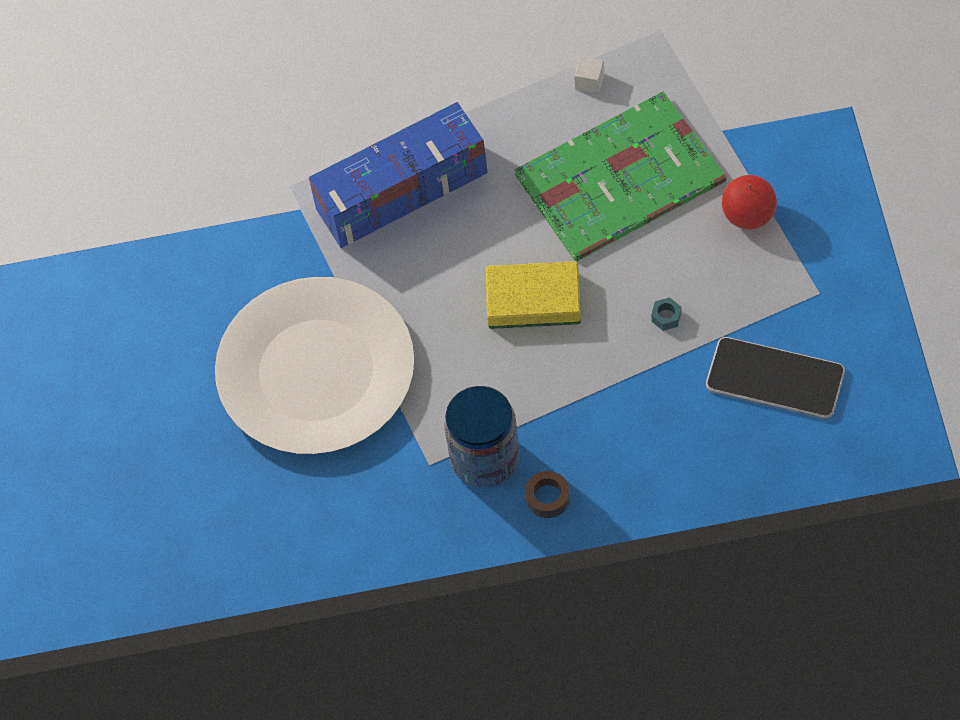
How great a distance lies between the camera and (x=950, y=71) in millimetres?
4501

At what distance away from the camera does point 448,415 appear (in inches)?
121.82

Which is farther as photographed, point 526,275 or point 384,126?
point 384,126

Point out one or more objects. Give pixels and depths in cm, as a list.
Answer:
- sponge [533, 295]: 325.5 cm
- box [399, 174]: 329.1 cm

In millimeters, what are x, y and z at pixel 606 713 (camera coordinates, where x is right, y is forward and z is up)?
(140, 3054, -391)

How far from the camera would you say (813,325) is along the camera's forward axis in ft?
10.645

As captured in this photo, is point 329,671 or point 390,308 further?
point 390,308

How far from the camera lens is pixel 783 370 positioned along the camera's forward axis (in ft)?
10.532

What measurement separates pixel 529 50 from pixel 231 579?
1.665 m

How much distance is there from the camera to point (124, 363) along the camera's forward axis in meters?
3.283

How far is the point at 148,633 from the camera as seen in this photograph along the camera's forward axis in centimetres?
269.7

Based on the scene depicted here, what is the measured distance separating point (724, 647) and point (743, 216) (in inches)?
22.77

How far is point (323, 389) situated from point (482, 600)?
1.931 ft

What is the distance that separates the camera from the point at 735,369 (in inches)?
126.58

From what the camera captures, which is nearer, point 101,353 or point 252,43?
point 101,353

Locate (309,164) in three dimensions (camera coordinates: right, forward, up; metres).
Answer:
(-0.278, 4.500, 0.319)

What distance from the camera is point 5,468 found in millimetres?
3228

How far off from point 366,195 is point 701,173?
408 mm
